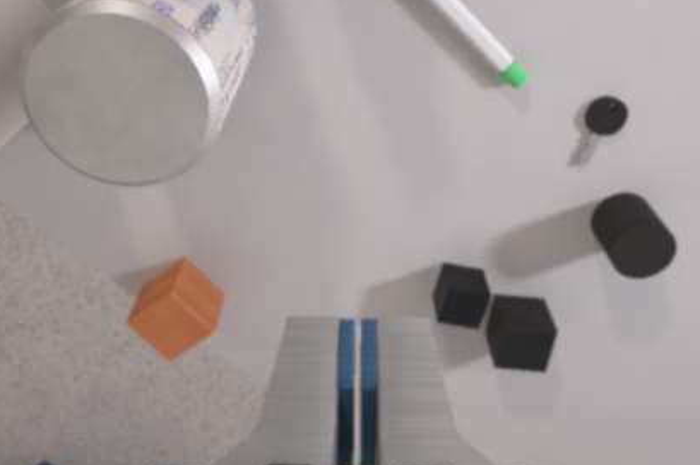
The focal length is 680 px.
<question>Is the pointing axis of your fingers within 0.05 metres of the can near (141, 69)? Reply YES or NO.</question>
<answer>NO</answer>
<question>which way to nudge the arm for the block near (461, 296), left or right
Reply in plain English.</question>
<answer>Compared with the jaws, the block near (461, 296) is off to the right.</answer>
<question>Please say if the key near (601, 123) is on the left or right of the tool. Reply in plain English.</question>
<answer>To center on the key near (601, 123), the arm must translate right.</answer>
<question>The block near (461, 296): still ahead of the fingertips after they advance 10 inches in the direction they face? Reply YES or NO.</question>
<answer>NO</answer>
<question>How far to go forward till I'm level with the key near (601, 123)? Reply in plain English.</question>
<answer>Along the gripper's pointing direction, the key near (601, 123) lies ahead of the fingertips by 24.4 centimetres.</answer>
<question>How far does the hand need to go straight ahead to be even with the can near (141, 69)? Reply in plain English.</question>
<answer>Only counting the approach direction, the can near (141, 69) is forward of the fingertip plane by 13.6 centimetres.</answer>
